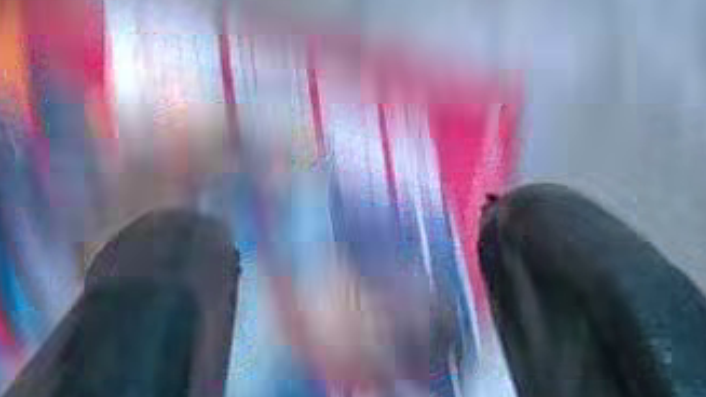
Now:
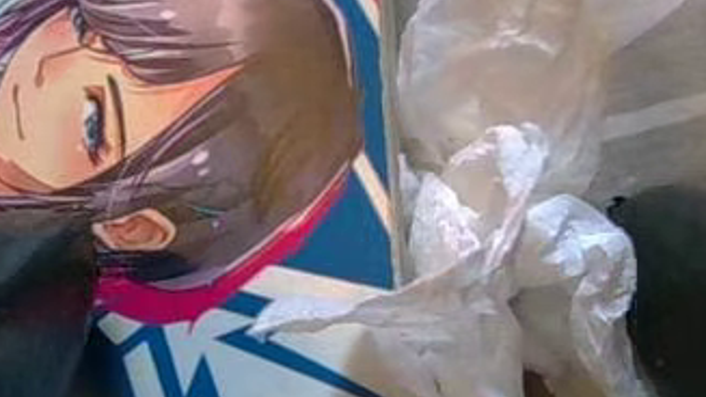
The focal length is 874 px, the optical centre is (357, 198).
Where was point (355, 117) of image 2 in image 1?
[448, 352]
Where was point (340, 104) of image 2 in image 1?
[443, 345]
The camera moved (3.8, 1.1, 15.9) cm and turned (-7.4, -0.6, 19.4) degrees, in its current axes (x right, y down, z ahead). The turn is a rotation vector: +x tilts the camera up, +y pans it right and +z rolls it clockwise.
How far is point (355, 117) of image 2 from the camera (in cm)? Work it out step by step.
In image 1: (448, 352)
Lens distortion: small
Corrected for the turn = (448, 352) rotated by (7.4, 0.6, -19.4) degrees = (483, 200)
Shift in x = 483 − 355 = 128 px
Pixels from centre = 483 − 357 = 126 px
Depth = (focal length × move right − pixels from centre × move ahead) ÷ shift = (874 × 3.8 − 126 × 15.9) ÷ 128 = (3321.2 − 2003.4) ÷ 128 = 1317.8 ÷ 128 = 10.3 cm
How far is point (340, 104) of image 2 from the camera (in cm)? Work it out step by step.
In image 1: (443, 345)
Lens distortion: small
Corrected for the turn = (443, 345) rotated by (7.4, 0.6, -19.4) degrees = (476, 195)
Shift in x = 476 − 340 = 136 px
Pixels from centre = 476 − 357 = 119 px
Depth = (focal length × move right − pixels from centre × move ahead) ÷ shift = (874 × 3.8 − 119 × 15.9) ÷ 136 = (3321.2 − 1892.1) ÷ 136 = 1429.1 ÷ 136 = 10.5 cm
